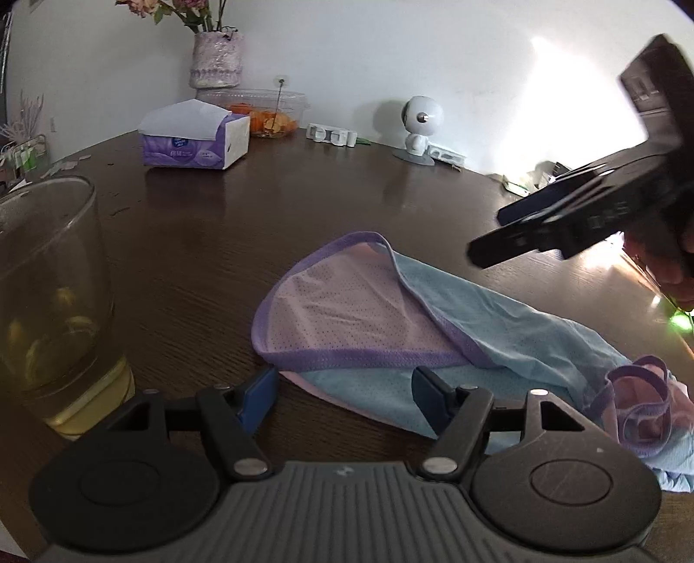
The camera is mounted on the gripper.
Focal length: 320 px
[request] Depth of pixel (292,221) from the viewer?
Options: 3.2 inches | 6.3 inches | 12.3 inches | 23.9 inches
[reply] 12.3 inches
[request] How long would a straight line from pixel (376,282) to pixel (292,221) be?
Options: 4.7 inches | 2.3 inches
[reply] 4.7 inches
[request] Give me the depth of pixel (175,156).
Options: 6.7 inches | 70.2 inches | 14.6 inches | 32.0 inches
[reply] 14.6 inches
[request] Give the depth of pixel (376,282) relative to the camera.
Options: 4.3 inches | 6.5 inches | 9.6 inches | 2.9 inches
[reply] 9.6 inches
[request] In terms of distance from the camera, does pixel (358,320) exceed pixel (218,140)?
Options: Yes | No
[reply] No
